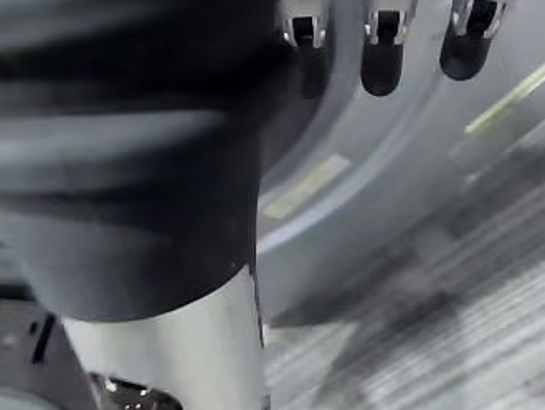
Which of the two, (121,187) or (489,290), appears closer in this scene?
(121,187)

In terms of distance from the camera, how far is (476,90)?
345mm

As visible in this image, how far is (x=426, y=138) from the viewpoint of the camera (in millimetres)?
365

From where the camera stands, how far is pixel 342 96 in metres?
0.306

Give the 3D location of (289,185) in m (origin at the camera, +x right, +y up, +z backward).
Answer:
(0.013, 0.014, -0.360)

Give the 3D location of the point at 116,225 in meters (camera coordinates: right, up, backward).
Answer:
(-0.020, -0.003, -0.067)

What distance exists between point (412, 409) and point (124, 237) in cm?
61.3

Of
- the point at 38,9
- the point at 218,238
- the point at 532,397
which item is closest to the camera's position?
the point at 38,9

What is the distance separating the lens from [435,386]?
1.916ft

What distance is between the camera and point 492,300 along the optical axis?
56.1 cm

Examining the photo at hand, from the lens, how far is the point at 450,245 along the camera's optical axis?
58.3cm

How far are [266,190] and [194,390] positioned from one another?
27.3 centimetres

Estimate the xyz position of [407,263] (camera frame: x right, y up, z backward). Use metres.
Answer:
(0.157, -0.068, -0.566)

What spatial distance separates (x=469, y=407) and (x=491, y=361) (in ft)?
0.193

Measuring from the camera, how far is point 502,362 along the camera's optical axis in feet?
1.777

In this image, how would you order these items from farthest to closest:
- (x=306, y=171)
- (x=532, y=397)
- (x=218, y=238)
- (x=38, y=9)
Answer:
(x=532, y=397) > (x=306, y=171) > (x=218, y=238) > (x=38, y=9)

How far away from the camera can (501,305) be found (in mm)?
555

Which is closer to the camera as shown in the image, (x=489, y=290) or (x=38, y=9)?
(x=38, y=9)

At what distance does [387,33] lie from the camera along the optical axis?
0.151m

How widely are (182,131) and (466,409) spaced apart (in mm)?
601

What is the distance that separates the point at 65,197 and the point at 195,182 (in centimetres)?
1.5

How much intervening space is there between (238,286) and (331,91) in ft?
0.771
